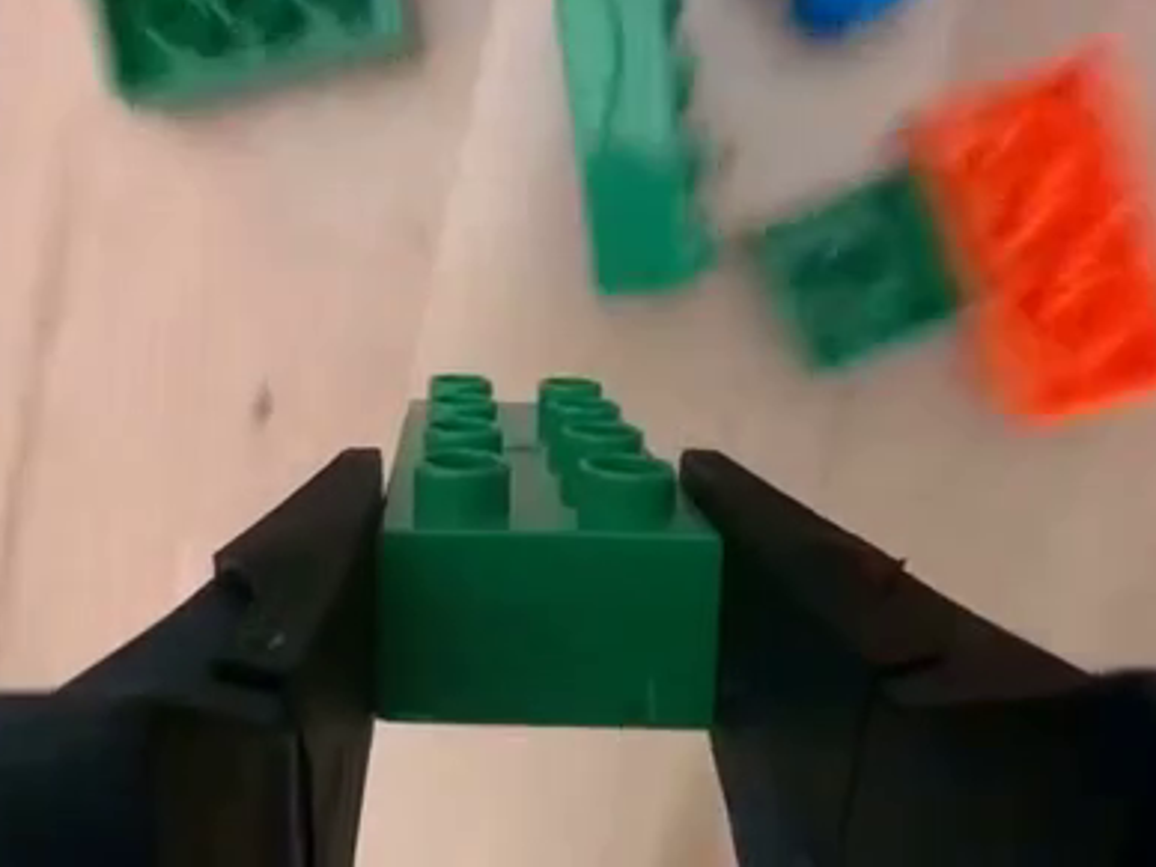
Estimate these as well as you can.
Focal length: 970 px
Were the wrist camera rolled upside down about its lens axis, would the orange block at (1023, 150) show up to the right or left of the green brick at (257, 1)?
Left

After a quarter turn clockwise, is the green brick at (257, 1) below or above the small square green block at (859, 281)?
Above

